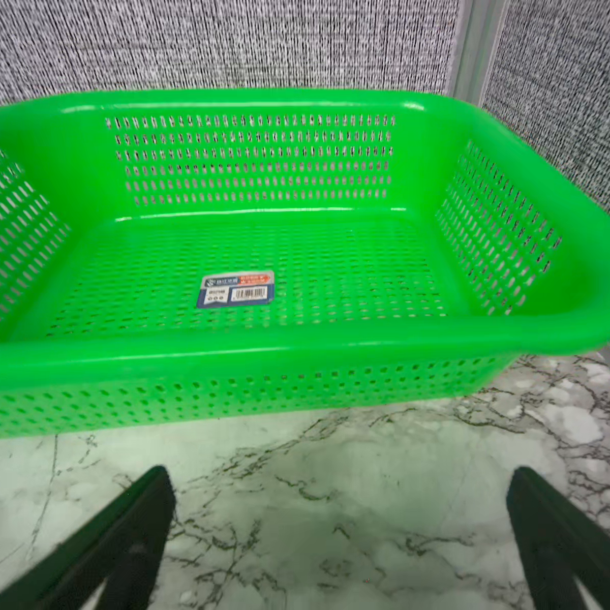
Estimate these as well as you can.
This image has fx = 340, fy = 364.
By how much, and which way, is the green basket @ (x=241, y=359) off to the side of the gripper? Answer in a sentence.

I need to move sideways to line up with the green basket @ (x=241, y=359), and the move is 3.5 cm to the left.

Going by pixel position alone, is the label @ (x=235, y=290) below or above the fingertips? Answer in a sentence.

In the camera image, the label @ (x=235, y=290) is above the fingertips.

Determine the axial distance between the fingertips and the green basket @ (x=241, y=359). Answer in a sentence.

In the pointing direction, the distance still to close between the jaws and the green basket @ (x=241, y=359) is 2.8 cm.

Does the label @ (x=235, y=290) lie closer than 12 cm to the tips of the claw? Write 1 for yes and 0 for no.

0

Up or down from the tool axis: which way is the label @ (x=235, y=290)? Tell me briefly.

You'd move down.

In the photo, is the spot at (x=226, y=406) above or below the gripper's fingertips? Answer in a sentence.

In the photo, the spot at (x=226, y=406) is above the gripper's fingertips.

